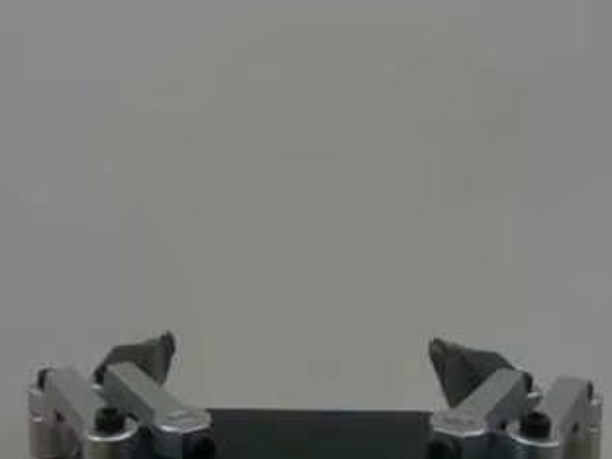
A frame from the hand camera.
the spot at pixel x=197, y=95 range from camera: 61.6 cm.
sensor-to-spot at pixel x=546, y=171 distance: 60.8 cm.
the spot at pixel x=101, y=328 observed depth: 63.2 cm.
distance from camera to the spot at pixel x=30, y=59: 62.3 cm.
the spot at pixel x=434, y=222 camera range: 61.1 cm.
